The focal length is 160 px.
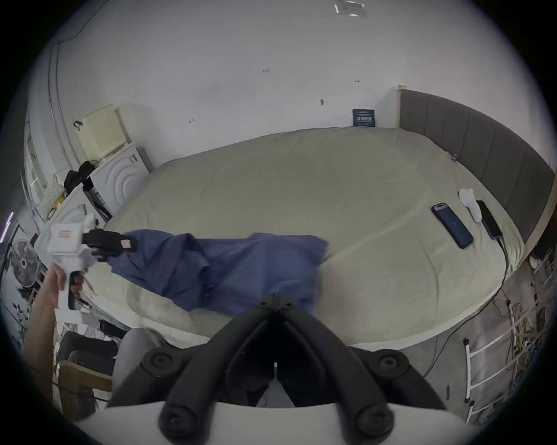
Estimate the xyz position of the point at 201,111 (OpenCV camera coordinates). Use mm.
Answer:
(-572, -829, 956)

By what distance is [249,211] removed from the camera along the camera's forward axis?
17.48 inches

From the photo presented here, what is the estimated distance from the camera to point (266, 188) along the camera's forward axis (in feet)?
1.671

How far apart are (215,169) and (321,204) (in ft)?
1.834

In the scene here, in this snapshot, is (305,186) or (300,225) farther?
(305,186)

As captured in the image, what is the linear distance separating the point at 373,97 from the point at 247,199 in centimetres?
118.0

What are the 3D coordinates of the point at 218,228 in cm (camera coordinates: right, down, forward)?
(-15.9, 1.5, 41.6)

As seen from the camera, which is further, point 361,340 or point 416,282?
point 416,282

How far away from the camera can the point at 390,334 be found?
180 millimetres

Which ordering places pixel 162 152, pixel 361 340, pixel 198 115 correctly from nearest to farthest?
pixel 361 340
pixel 198 115
pixel 162 152

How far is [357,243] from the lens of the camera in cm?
31.2

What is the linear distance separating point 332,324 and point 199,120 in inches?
55.22

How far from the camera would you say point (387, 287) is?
23.6 centimetres

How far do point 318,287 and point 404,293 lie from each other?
16.2 cm

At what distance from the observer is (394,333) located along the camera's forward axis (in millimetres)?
178

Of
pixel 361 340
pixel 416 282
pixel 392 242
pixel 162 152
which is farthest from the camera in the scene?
pixel 162 152

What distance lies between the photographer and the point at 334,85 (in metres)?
0.812

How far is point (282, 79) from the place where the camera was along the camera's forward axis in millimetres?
811

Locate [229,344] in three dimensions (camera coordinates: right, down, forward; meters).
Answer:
(-0.020, 0.050, 0.054)

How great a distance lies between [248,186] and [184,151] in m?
1.069

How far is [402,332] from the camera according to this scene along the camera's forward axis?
0.175 meters

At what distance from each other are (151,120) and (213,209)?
1.295m

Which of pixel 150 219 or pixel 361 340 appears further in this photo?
pixel 150 219
